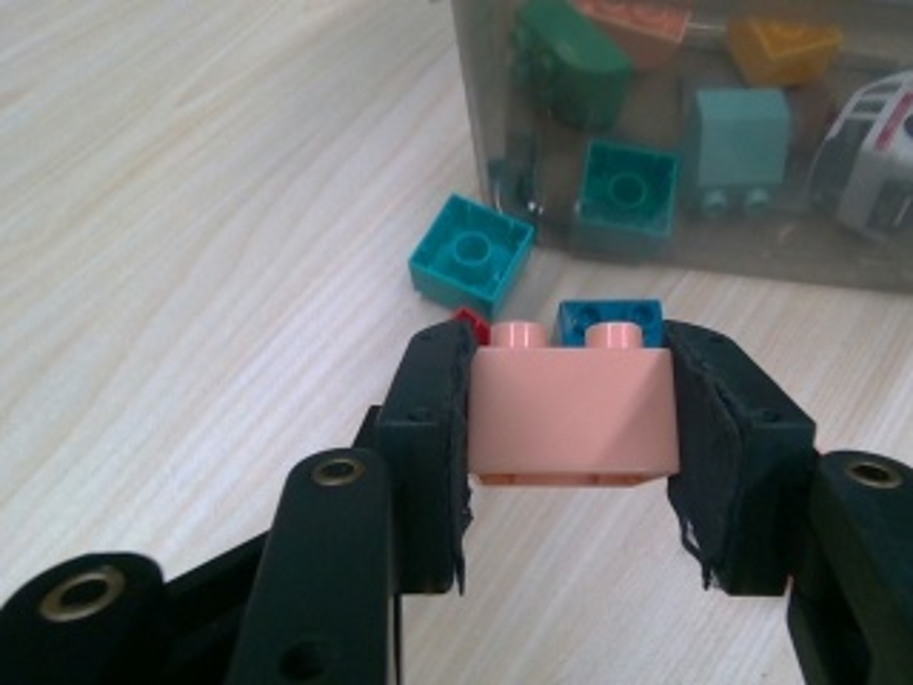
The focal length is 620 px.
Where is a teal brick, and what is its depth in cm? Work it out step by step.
Pixel: (472, 258)
Endpoints: (448, 303), (490, 209)
Apparent size = √((490 − 448)² + (303 − 209)²) = 103 px
Actual size ≈ 3.5 cm
Distance from the camera = focal length × actual size ÷ apparent size = 620 × 3.5 ÷ 103 = 21.1 cm
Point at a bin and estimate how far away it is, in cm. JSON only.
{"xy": [766, 241], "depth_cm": 20.5}
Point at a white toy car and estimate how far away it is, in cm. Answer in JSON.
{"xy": [894, 121], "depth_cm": 14.4}
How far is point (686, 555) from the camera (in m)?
0.19
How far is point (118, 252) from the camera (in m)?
0.23
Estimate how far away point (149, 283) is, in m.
0.22
